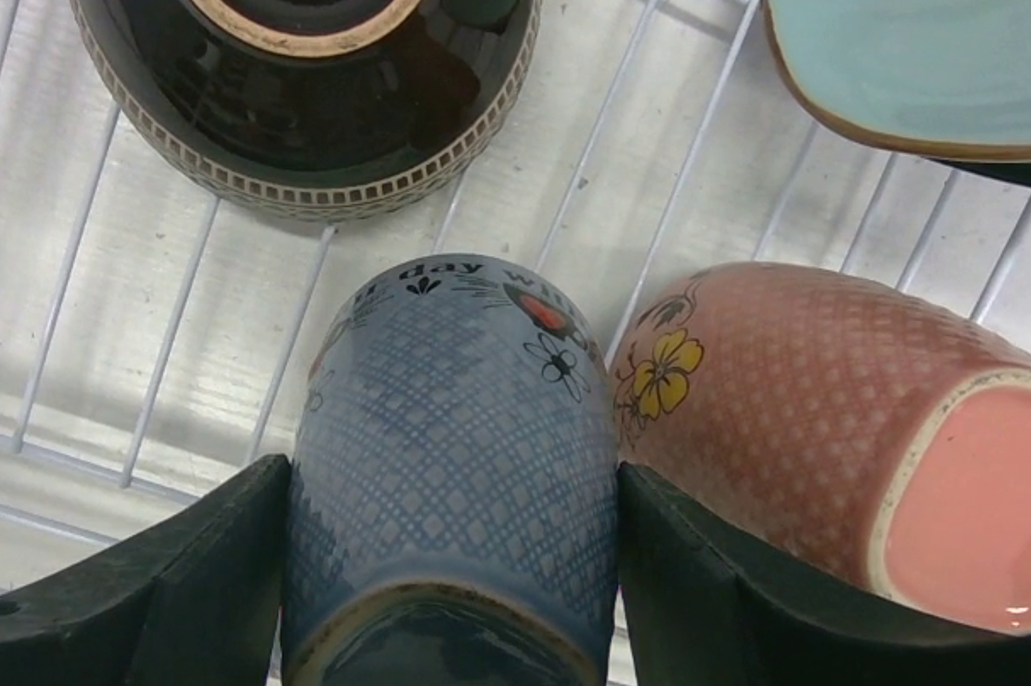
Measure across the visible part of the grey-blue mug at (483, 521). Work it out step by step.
Actual size: about 5.4 cm
Edges: (292, 507), (613, 531)
Apparent size = sqrt((613 - 292)^2 + (531 - 507)^2) = 322 px
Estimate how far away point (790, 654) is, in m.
0.070
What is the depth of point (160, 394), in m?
0.231
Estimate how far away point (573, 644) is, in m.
0.106
